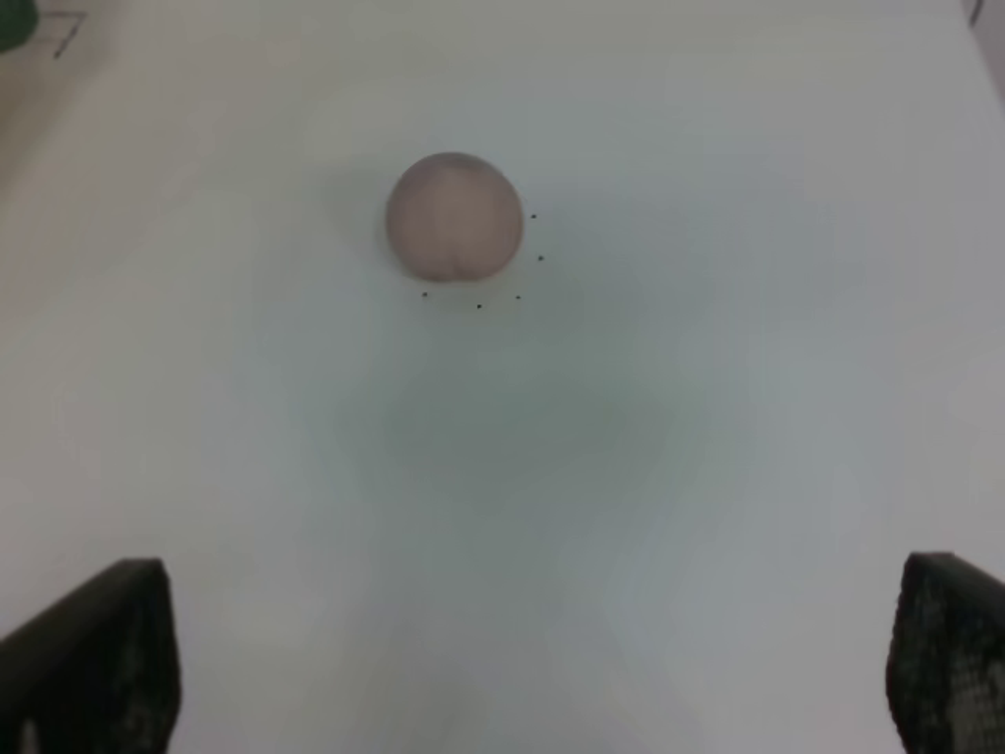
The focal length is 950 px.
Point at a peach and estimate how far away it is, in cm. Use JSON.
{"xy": [453, 214], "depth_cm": 44.8}
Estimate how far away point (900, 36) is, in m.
0.613
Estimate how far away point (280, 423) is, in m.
0.438
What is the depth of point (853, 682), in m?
0.361
